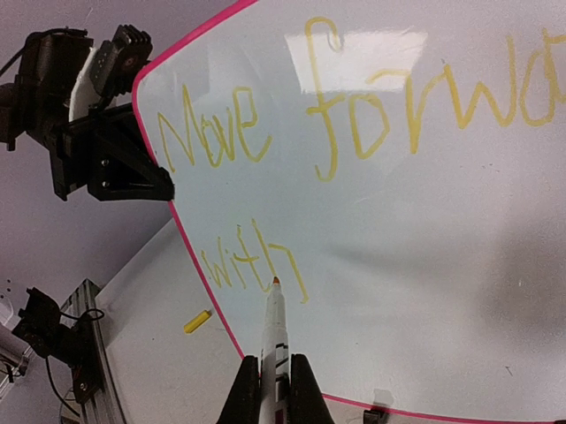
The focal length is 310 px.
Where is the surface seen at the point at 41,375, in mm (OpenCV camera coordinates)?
(-513, 355, 461)

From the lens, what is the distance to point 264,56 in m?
0.140

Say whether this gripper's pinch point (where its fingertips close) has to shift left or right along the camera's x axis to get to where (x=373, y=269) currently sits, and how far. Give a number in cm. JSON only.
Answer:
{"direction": "right", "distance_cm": 5.1}

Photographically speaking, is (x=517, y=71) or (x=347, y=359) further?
(x=347, y=359)

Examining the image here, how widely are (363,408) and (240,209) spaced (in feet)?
0.664

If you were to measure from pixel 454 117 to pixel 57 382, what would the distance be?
0.682 meters

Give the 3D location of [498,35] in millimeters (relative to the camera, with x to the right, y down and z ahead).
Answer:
(85, -68, 81)

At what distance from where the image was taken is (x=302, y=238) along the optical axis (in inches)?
7.03

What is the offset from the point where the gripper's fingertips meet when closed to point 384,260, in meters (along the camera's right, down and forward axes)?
(0.055, -0.026, 0.060)

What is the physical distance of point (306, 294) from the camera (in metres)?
0.198

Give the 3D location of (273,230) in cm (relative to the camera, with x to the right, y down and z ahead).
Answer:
(-0.2, 1.1, 18.9)

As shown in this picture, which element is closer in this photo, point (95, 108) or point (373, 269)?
point (373, 269)

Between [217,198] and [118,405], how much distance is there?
0.379 meters

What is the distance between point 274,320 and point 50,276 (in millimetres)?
650

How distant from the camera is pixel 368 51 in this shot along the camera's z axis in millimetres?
114

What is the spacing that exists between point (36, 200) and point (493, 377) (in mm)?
717

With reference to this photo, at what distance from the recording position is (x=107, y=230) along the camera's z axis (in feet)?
1.941

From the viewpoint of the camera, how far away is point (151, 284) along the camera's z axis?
512mm

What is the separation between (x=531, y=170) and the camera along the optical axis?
0.312ft

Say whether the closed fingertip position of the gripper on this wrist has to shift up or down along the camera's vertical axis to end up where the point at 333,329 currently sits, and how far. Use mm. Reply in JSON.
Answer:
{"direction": "down", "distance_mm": 28}

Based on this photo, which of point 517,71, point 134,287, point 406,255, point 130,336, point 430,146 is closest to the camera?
point 517,71

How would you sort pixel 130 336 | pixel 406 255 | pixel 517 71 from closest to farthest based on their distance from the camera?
pixel 517 71 < pixel 406 255 < pixel 130 336

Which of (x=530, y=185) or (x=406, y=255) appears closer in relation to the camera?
(x=530, y=185)

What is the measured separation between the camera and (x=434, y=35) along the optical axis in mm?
96

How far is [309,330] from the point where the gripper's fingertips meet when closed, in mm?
125

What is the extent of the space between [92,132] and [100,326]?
1.481 feet

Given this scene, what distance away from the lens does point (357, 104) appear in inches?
5.02
